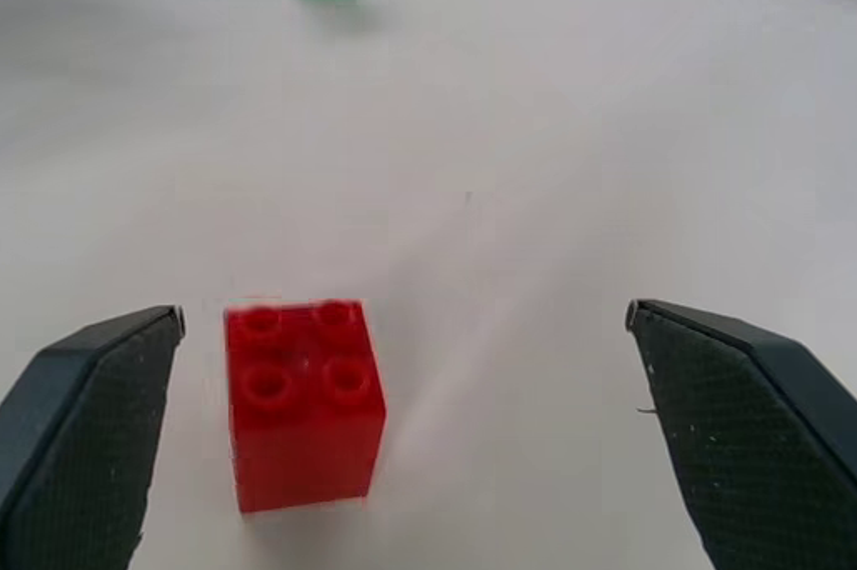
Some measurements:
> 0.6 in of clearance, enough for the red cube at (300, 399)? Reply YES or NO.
NO
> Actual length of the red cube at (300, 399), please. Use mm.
47
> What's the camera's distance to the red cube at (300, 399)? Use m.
0.135
